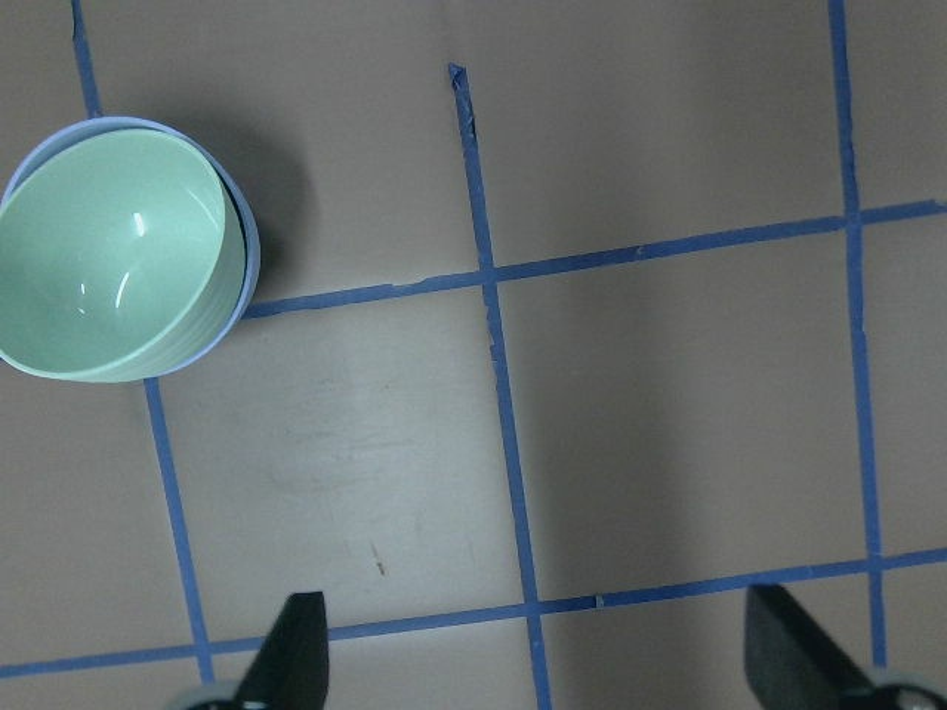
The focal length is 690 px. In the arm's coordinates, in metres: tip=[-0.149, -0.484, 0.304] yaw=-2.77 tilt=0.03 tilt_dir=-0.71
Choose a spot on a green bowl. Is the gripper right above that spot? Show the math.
Green bowl: at (123, 259)
Going straight down, the gripper lands at: (506, 403)
Error right in the image ≈ -0.252 m
Error up in the image ≈ 0.102 m
Image right, in the arm's axes = (cos(yaw), sin(yaw)) = (cos(-2.77), sin(-2.77)) = (-0.932, -0.363)
Image up, in the arm's axes = (-sin(yaw), cos(yaw)) = (0.363, -0.932)
Move = error right × image right + error up × image up = -0.252 × (-0.932, -0.363) + 0.102 × (0.363, -0.932) = (0.272, -0.004) m
Target = tip + move = (-0.149, -0.484) + (0.272, -0.004) = (0.123, -0.488) m
Distance to move = √(0.272² + (-0.004)²) = 0.272 m
Lined up (within 0.02 m)? 0.272 ≥ 0.02, so no
